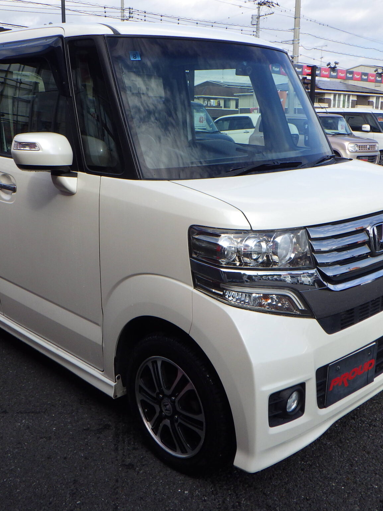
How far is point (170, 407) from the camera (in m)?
2.080
